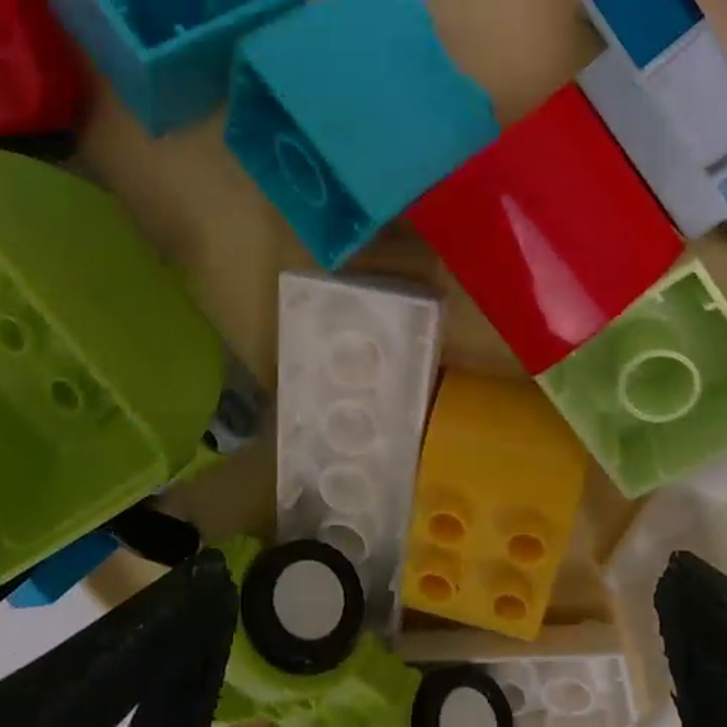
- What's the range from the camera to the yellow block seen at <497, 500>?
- I'd say 11.8 cm.
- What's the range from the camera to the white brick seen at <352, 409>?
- I'd say 12.4 cm.
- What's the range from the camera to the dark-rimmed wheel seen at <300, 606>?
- I'd say 12.7 cm.
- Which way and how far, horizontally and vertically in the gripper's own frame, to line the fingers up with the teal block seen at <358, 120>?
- The in-plane displacement from the gripper axis to the teal block seen at <358, 120> amounts to 1.3 cm left and 6.7 cm up.
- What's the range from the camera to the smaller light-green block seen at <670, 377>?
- I'd say 10.0 cm.
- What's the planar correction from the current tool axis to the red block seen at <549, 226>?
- The alignment correction needed for the red block seen at <549, 226> in the tool frame is 1.6 cm right and 5.3 cm up.
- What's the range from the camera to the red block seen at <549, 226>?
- I'd say 9.0 cm.
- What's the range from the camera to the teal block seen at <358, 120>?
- I'd say 8.8 cm.
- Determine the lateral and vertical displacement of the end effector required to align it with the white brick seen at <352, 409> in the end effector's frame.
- The move is 1.9 cm left and 1.0 cm up.
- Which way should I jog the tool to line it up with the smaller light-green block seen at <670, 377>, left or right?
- For the smaller light-green block seen at <670, 377>, it's right.
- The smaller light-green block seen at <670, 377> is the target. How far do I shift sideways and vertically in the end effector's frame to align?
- The sideways and vertical offset from the gripper's axis to the smaller light-green block seen at <670, 377> is 3.8 cm right and 2.7 cm up.
